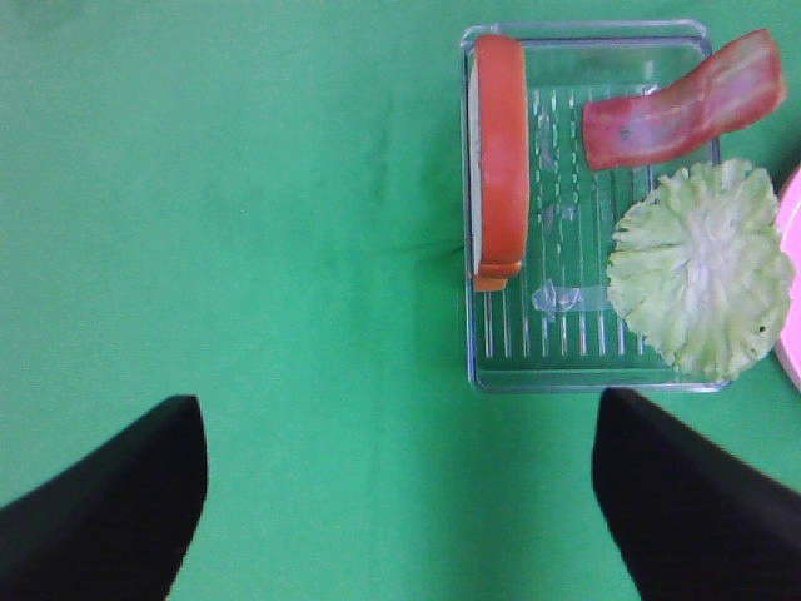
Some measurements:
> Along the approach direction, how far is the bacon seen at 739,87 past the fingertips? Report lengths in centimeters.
roughly 21.6 cm
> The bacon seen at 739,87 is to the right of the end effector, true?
yes
